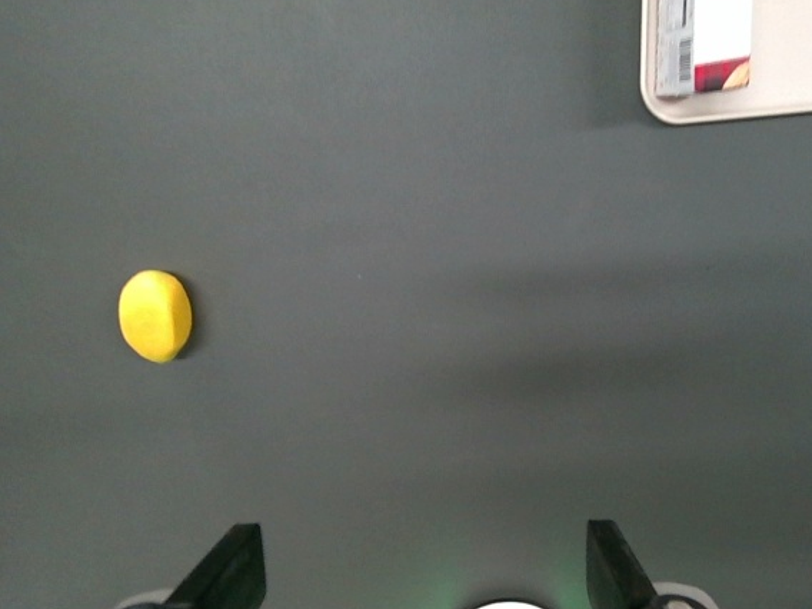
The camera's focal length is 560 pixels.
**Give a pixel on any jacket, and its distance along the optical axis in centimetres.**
This photo doesn't show any jacket.

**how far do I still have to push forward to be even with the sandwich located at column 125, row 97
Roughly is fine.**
I can't see the sandwich here.

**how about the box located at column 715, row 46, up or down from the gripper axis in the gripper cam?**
Up.

